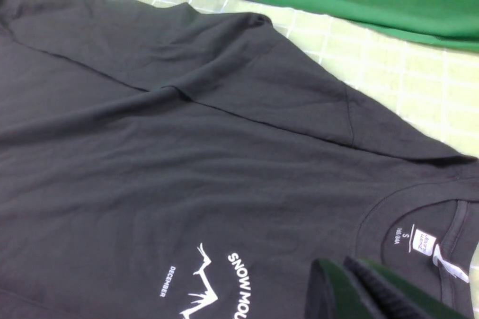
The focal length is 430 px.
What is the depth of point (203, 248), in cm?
39.8
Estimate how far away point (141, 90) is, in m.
0.519
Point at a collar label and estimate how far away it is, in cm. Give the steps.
Location: (425, 241)
Edge pixels: (413, 238), (433, 247)
Apparent span = √((433 - 413)² + (247 - 238)²) = 22 px
Real span ≈ 1.9 cm
Distance = focal length · real span / apparent span = 430 · 1.9 / 22 = 37.1 cm
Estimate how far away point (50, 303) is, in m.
0.370
